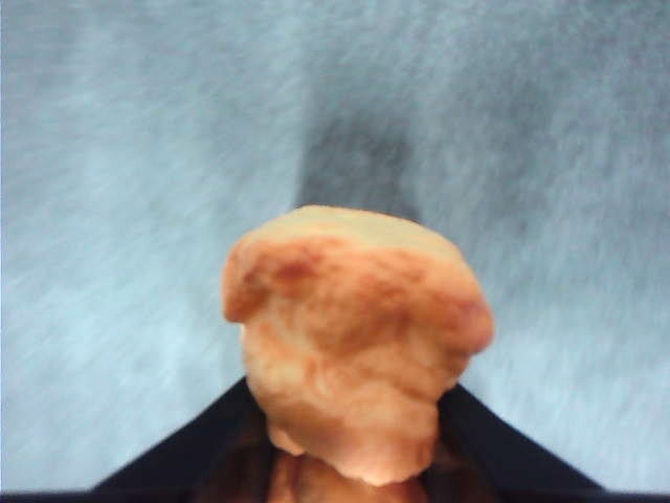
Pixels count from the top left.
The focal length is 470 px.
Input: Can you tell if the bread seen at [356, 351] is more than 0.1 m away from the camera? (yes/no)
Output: no
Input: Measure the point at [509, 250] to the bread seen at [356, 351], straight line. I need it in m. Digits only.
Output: 0.065
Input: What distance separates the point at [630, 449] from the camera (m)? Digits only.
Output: 0.140
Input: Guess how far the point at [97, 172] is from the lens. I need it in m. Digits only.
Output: 0.136
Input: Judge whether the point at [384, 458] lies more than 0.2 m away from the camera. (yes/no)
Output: no
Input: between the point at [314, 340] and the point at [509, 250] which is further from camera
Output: point at [509, 250]
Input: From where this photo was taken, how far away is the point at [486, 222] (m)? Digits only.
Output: 0.124
